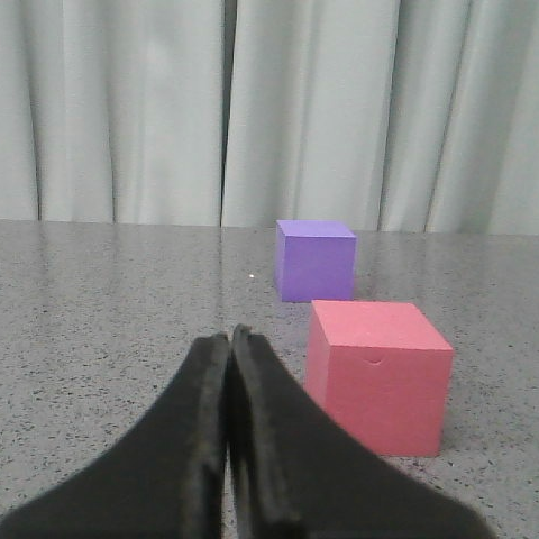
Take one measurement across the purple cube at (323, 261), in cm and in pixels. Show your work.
Real span: about 6.8 cm
Opposite edges: (275, 261), (354, 261)
Span in the image = 354 - 275 = 79 px
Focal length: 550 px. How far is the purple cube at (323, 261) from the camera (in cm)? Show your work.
Distance from the camera = focal length * real span / span in the image = 550 * 6.8 / 79 = 47.3 cm
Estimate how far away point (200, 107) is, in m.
0.699
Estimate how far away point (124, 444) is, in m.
0.075
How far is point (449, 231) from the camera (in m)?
0.745
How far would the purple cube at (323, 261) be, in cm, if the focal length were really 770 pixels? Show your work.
Distance from the camera = focal length * real span / span in the image = 770 * 6.8 / 79 = 66.3 cm
